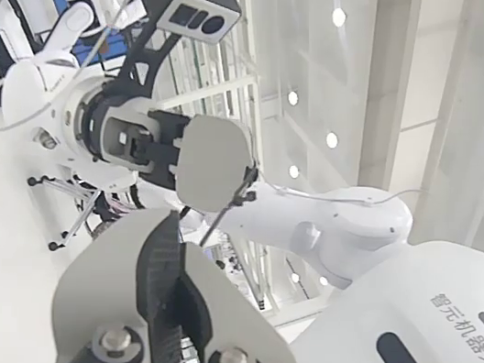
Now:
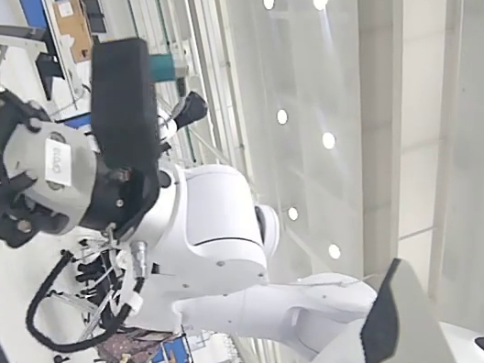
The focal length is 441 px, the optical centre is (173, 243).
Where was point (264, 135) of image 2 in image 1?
[269, 7]
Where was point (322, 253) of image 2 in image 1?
[319, 142]
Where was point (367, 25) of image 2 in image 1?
out of view
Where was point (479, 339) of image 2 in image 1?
out of view
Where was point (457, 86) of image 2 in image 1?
out of view
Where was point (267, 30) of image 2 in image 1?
out of view
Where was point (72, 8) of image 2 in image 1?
out of view
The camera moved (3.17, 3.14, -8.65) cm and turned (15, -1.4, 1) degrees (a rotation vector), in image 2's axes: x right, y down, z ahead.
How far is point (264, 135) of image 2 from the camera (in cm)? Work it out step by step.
In image 1: (269, 7)
Lens distortion: small
Corrected for the turn = (269, 7) rotated by (-15, 1.4, -1) degrees = (268, 138)
Shift in x = 268 − 264 = 4 px, too small to triangulate
Depth by eye ≈ 597.0 cm
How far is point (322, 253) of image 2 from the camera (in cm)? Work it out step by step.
In image 1: (319, 142)
Lens distortion: small
Corrected for the turn = (319, 142) rotated by (-15, 1.4, -1) degrees = (326, 256)
Shift in x = 326 − 322 = 4 px, too small to triangulate
Depth by eye ≈ 576.2 cm
